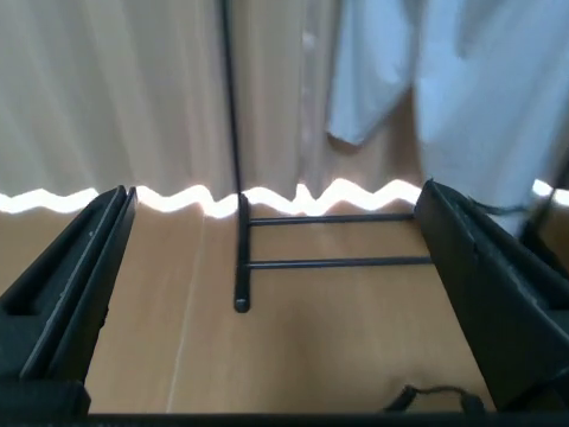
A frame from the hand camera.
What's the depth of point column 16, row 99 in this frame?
~0.95 meters
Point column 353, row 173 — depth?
~1.17 meters
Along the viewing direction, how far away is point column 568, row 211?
~1.16 meters
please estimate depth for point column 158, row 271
~1.02 meters
